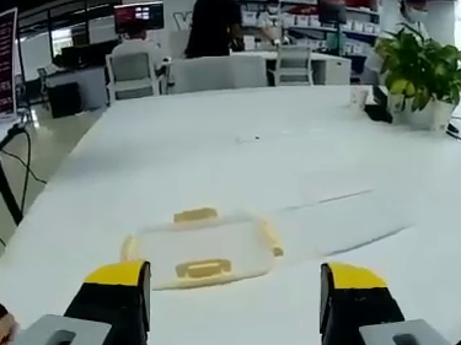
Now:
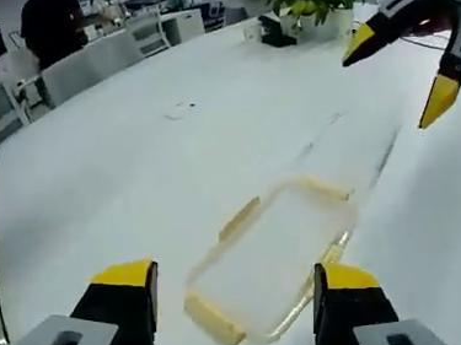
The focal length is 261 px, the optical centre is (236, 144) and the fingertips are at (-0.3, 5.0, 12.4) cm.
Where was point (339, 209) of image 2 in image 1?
[267, 257]
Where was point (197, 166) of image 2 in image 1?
[219, 178]
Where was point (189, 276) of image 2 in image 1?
[141, 230]
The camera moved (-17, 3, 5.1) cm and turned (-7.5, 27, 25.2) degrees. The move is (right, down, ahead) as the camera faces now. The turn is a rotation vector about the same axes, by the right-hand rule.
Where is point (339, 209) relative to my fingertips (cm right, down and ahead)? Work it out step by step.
In image 1: (267, 257)
Lens distortion: significant, but it mostly cancels in the depth
Without the rotation = (267, 257) rotated by (7.5, -27, -25.2) degrees = (184, 224)
Disparity in x = 184 - 339 = -155 px
Pixels from centre = 184 - 236 = -52 px
Depth = (focal length × move right - pixels from centre × move ahead) / disparity = (261 × (-17) - (-52) × 5.1) / (-155) = (-4437 - (-265.2)) / (-155) = -4171.8 / (-155) = 26.9 cm
Right of the camera ≈ 11.7 cm
Down from the camera ≈ 7.3 cm
From the fingertips = (right, down, depth) - fingertips = (11.7, 7.3, 26.9) - (-0.3, 5.0, 12.4) = (12.0, 2.3, 14.5) cm
Between the fingers? no
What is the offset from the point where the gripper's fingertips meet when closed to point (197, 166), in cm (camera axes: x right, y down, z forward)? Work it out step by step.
In image 1: (219, 178)
Lens distortion: small
Without the rotation = (219, 178) rotated by (7.5, -27, -25.2) degrees = (98, 180)
Disparity in x = 98 - 197 = -99 px
Pixels from centre = 98 - 236 = -138 px
Depth = (focal length × move right - pixels from centre × move ahead) / disparity = (261 × (-17) - (-138) × 5.1) / (-99) = (-4437 - (-703.8)) / (-99) = -3733.2 / (-99) = 37.7 cm
Right of the camera = (x - centre x) × depth / focal length = (197 - 236) × 37.7 / 261 = -5.6 cm
Down from the camera = (y - centre y) × depth / focal length = (166 - 144) × 37.7 / 261 = 3.2 cm
From the fingertips = (right, down, depth) - fingertips = (-5.6, 3.2, 37.7) - (-0.3, 5.0, 12.4) = (-5.3, -1.8, 25.3) cm
Between the fingers? no
